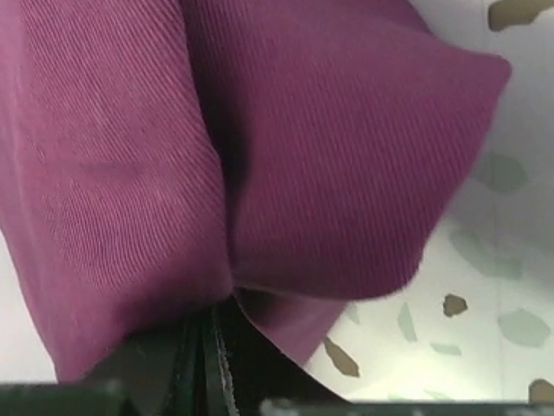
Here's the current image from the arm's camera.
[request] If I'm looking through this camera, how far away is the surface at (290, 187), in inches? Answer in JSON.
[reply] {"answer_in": 4.0}
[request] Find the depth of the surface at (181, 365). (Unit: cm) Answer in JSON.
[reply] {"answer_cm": 8.8}
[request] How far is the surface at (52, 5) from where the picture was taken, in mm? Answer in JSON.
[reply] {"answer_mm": 101}
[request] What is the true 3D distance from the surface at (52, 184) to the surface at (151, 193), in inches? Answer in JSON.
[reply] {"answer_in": 1.1}
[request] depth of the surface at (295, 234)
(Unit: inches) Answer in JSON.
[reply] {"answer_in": 4.0}
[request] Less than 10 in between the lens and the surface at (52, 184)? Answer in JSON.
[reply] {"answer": true}
